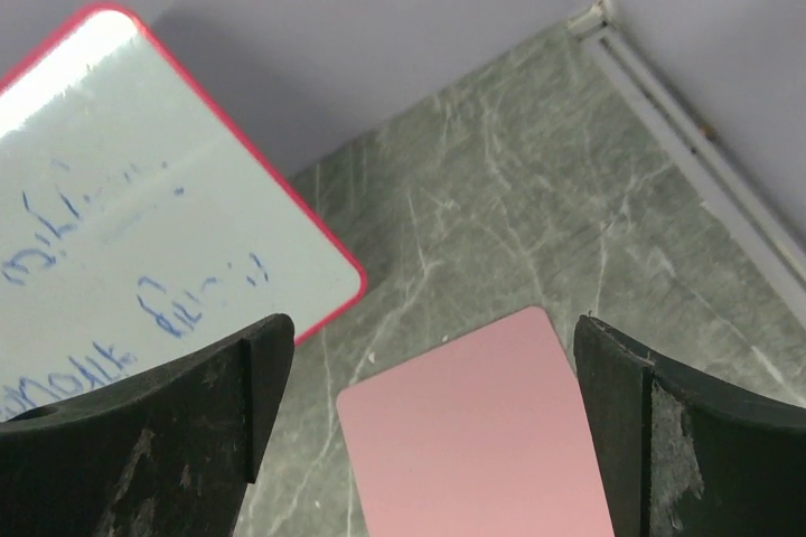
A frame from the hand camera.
Question: Would you need to slide right to line up with the whiteboard at (x=147, y=243)? Answer yes or no.
Answer: no

Question: Along the gripper's forward direction, how far do the fingertips have left to the whiteboard at (x=147, y=243)?
Answer: 19.4 cm

